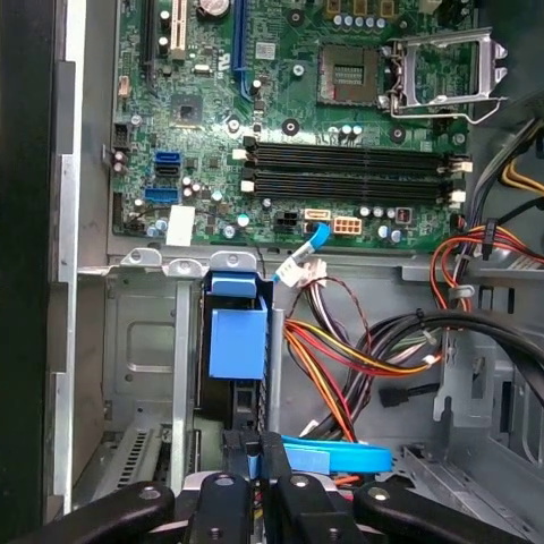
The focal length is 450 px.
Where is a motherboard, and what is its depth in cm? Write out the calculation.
Pixel: (253, 119)
Edges: (115, 115), (467, 126)
Size in pixels = sqrt((467 - 115)^2 + (126 - 115)^2) = 352 px
Actual size ≈ 24.3 cm
Distance from the camera = focal length * actual size / size in pixels = 450 * 24.3 / 352 = 31.1 cm
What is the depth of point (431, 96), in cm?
30.9
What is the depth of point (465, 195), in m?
0.318
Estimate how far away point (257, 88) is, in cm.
29.8
